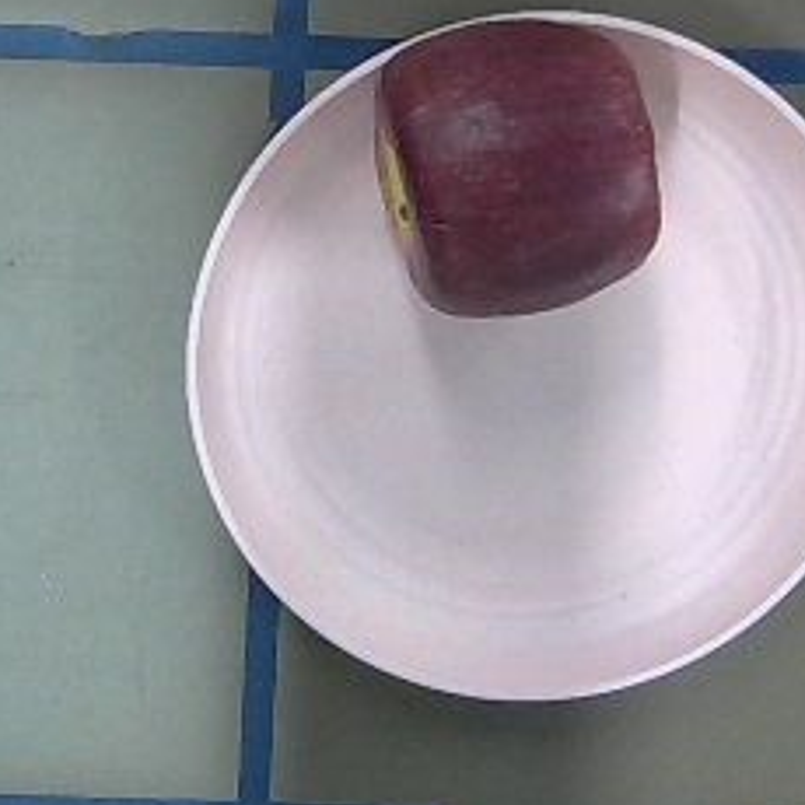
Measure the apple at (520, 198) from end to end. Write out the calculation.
Actual span ≈ 7.5 cm
Edge pixels: (501, 18), (533, 310)
Apparent span = √((533 - 501)² + (310 - 18)²) = 294 px
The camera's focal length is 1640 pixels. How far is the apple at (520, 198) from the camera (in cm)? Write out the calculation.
Distance = focal length × actual span / apparent span = 1640 × 7.5 / 294 = 41.8 cm
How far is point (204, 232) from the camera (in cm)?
48.0
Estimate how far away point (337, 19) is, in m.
0.468
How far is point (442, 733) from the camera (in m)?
0.509
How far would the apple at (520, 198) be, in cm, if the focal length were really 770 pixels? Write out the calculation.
Distance = focal length × actual span / apparent span = 770 × 7.5 / 294 = 19.6 cm
